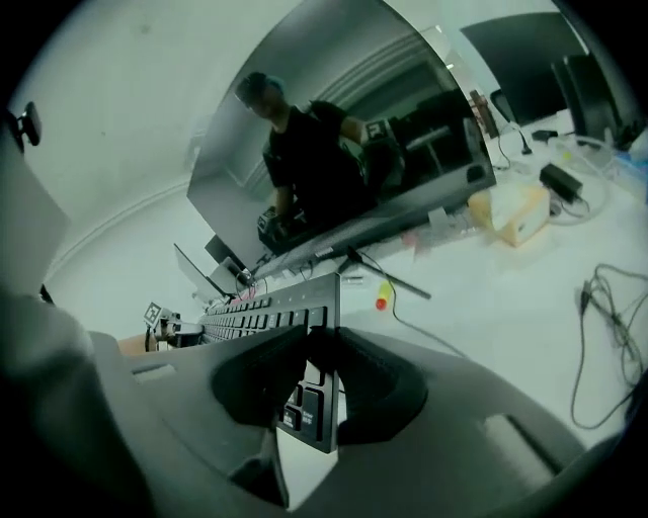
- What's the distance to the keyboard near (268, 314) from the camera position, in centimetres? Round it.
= 14
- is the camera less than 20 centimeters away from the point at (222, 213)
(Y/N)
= N
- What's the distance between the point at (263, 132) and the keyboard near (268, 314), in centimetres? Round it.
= 27
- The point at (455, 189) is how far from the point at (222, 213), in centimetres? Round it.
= 49
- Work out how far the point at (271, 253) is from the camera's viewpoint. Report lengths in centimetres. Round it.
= 38
